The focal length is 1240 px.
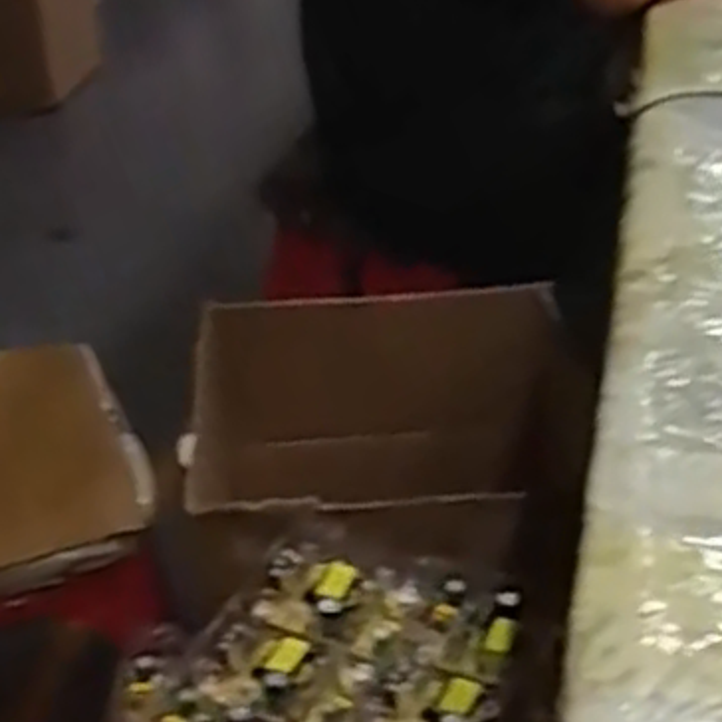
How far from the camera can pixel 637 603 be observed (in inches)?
19.45

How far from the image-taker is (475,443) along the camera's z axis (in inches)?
52.58

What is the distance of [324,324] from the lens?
1.278 metres

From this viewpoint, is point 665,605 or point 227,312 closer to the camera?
point 665,605

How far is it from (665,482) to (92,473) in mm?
678

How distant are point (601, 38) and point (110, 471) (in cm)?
77.2

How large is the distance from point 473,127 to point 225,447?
1.621ft

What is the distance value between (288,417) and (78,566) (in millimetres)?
343

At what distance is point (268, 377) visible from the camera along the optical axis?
131.6 centimetres

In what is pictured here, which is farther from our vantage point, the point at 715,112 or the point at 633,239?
the point at 715,112

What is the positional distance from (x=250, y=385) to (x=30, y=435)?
0.907ft

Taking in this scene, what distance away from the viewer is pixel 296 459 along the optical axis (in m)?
1.369

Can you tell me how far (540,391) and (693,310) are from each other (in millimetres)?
627

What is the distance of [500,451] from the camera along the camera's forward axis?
1.332 meters

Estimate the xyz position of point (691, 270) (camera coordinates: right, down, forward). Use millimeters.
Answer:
(193, -52, 726)

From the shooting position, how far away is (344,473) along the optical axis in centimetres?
136.5

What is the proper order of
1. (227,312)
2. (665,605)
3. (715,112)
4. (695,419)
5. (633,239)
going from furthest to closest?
(227,312), (715,112), (633,239), (695,419), (665,605)

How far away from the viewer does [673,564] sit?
1.695 ft

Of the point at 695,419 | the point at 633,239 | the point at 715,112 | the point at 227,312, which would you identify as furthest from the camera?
the point at 227,312

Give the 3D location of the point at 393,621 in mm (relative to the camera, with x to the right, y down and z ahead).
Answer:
(22, 175, 821)

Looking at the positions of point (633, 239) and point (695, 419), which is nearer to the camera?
point (695, 419)

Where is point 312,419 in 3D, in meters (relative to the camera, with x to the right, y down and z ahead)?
(-0.053, 0.064, 1.341)

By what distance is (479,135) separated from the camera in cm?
152.4
